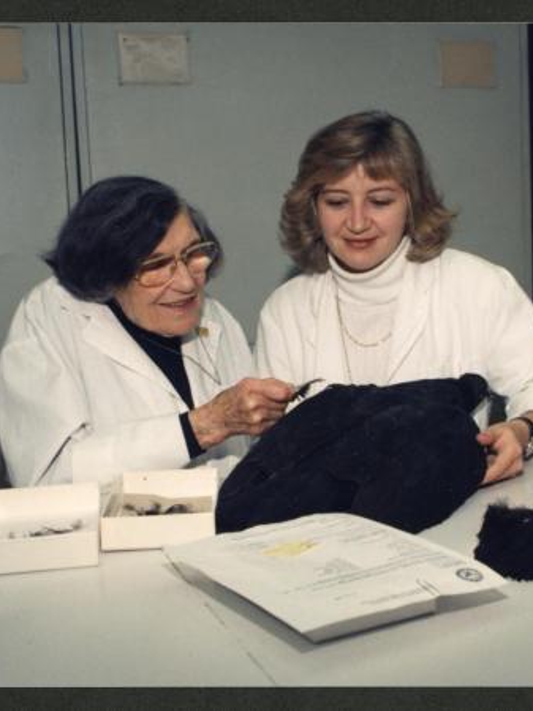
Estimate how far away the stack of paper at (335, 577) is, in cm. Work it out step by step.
Edge pixels: (167, 550), (505, 584)
Actual size ≈ 34.6 cm
Apparent size = √((505 - 167)² + (584 - 550)²) = 340 px
Focal length ≈ 910 px
Distance = focal length · actual size / apparent size = 910 · 34.6 / 340 = 92.6 cm
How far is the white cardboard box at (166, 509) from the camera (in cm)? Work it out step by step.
Edge pixels: (100, 516), (215, 506)
Actual size ≈ 14.8 cm
Apparent size = √((215 - 100)² + (516 - 506)²) = 115 px
Distance = focal length · actual size / apparent size = 910 · 14.8 / 115 = 117.1 cm
